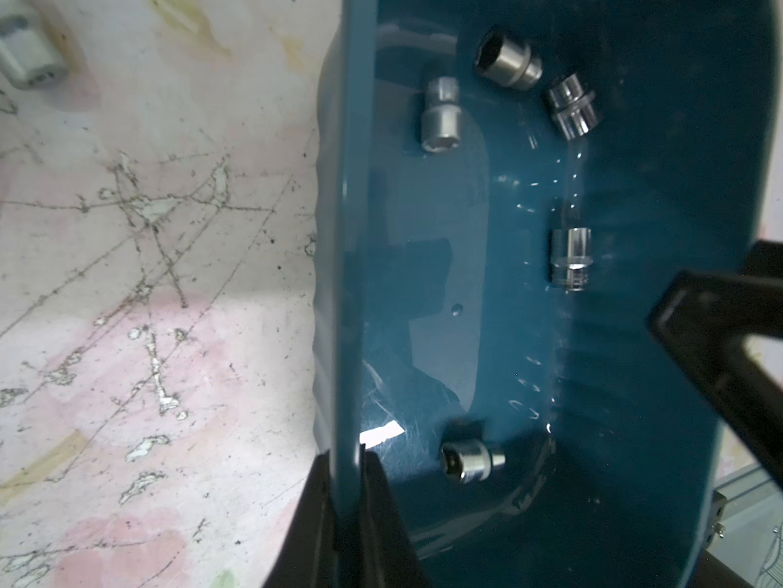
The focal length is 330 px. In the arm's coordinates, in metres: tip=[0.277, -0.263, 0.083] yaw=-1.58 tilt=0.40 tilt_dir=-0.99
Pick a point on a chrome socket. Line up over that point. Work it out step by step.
Chrome socket: pixel (4, 25)
Going straight down, the gripper lands at: (297, 362)
Error right in the picture ≈ -0.080 m
Error up in the picture ≈ 0.114 m
Picture right, in the arm's axes = (cos(yaw), sin(yaw)) = (cos(-1.58), sin(-1.58)) = (-0.009, -1.000)
Picture up, in the arm's axes = (-sin(yaw), cos(yaw)) = (1.000, -0.009)
Move = error right × picture right + error up × picture up = -0.080 × (-0.009, -1.000) + 0.114 × (1.000, -0.009) = (0.115, 0.079) m
New position = tip + move = (0.277, -0.263) + (0.115, 0.079) = (0.392, -0.184) m
Length of the move = √(0.115² + 0.079²) = 0.140 m
Lined up already (within 0.02 m)? 0.140 ≥ 0.02, so no
